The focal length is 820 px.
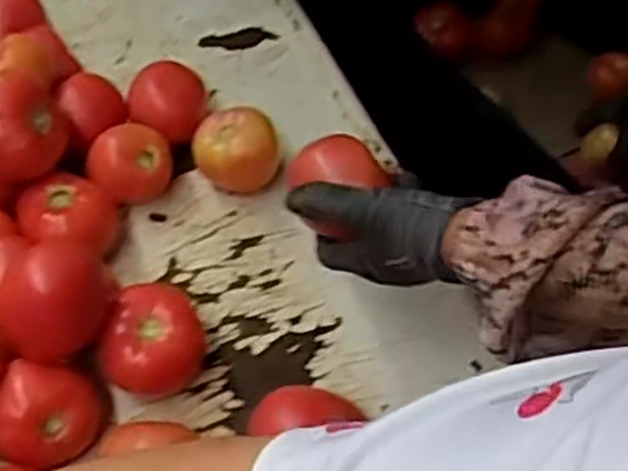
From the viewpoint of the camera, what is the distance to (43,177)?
70.3 centimetres

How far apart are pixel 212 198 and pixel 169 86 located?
12.1 cm

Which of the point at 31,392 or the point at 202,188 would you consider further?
the point at 202,188

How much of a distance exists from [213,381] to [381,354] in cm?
13.8

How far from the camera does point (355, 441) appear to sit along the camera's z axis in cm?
32.8

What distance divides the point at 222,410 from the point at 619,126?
0.644m

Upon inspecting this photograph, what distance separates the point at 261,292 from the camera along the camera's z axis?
71.3 cm

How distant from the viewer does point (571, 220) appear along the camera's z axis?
0.482m

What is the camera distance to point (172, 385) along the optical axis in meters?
0.622

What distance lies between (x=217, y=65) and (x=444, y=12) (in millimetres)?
417

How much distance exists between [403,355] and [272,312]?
115 millimetres

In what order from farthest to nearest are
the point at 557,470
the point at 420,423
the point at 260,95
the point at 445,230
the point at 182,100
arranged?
the point at 260,95
the point at 182,100
the point at 445,230
the point at 420,423
the point at 557,470

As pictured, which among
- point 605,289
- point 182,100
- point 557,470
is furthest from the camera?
point 182,100

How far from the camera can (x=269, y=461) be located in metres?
0.346

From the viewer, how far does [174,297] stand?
64.6 centimetres

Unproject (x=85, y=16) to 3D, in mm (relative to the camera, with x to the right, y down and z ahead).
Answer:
(-282, -270, 990)

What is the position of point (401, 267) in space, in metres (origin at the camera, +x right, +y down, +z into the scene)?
(0.058, 0.022, 0.565)

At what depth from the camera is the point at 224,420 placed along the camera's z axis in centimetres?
62.6

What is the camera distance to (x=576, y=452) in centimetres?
25.2

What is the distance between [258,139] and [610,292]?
369mm

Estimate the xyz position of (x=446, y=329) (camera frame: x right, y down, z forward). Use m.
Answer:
(0.107, 0.077, 0.688)

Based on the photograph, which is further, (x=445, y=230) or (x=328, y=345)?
(x=328, y=345)

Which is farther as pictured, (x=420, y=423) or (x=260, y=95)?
(x=260, y=95)
